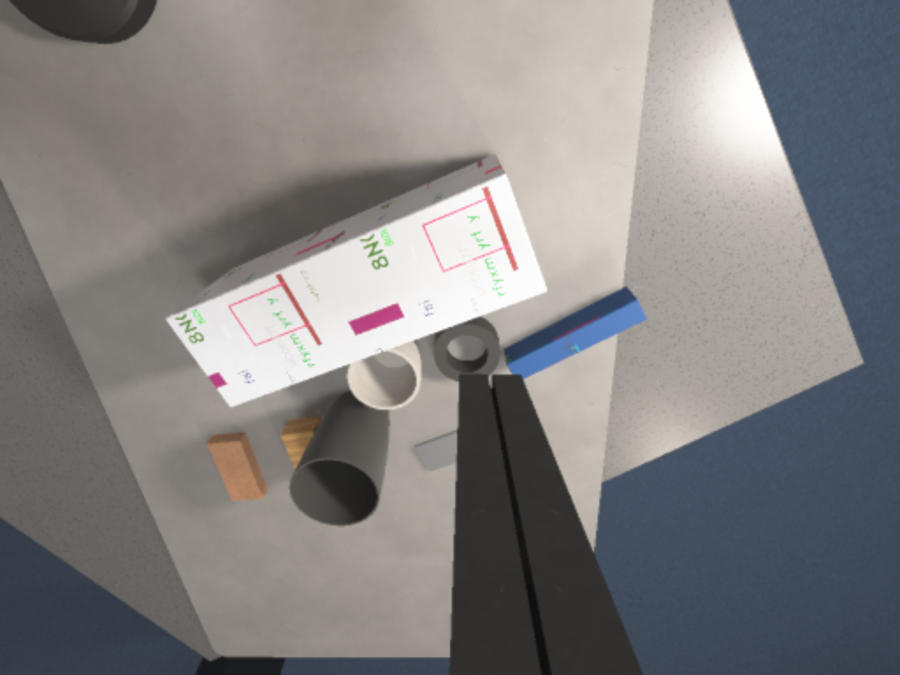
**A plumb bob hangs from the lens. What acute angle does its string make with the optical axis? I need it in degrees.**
27°.

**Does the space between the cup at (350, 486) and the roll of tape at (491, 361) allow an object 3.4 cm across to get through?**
Yes.

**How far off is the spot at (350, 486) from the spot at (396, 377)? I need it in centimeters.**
9.1 cm.

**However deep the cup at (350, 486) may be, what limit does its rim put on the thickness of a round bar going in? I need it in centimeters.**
5.8 cm.

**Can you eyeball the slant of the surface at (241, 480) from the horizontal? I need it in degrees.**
0°.

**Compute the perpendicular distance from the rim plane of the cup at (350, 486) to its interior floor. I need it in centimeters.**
8.9 cm.

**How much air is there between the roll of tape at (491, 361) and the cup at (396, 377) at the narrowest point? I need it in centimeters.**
1.0 cm.

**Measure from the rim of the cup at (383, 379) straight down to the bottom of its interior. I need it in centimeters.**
4.4 cm.

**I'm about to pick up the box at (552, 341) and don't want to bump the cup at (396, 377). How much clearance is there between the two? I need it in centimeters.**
6.2 cm.

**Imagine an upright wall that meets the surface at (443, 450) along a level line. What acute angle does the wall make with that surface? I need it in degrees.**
90°.

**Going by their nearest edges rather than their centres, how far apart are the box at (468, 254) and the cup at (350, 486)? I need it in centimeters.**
5.4 cm.

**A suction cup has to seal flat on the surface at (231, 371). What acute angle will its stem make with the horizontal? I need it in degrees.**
90°.

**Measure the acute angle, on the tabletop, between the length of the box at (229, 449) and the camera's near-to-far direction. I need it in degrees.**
11°.

